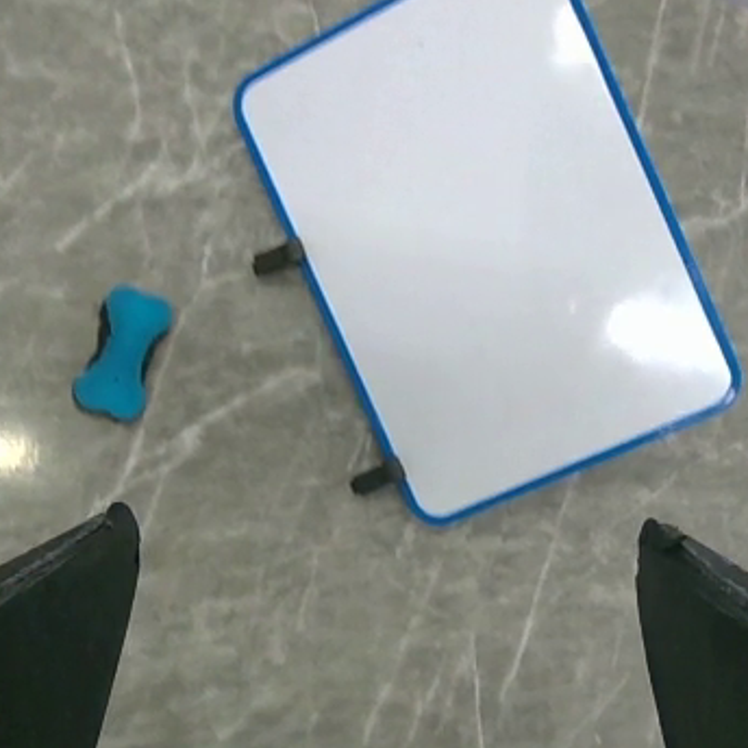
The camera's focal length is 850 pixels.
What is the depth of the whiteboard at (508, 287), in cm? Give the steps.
Physical size: about 29.8 cm
Edges: (383, 2), (586, 464)
Size in pixels = sqrt((586 - 383)^2 + (464 - 2)^2) = 505 px
Depth = focal length * physical size / size in pixels = 850 * 29.8 / 505 = 50.2 cm
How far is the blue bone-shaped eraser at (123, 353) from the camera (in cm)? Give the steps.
Physical size: about 7.3 cm
Edges: (102, 414), (145, 293)
Size in pixels = sqrt((145 - 102)^2 + (414 - 293)^2) = 128 px
Depth = focal length * physical size / size in pixels = 850 * 7.3 / 128 = 48.5 cm
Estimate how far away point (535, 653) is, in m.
0.58
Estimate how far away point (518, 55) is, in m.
0.49
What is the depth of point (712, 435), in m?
0.68
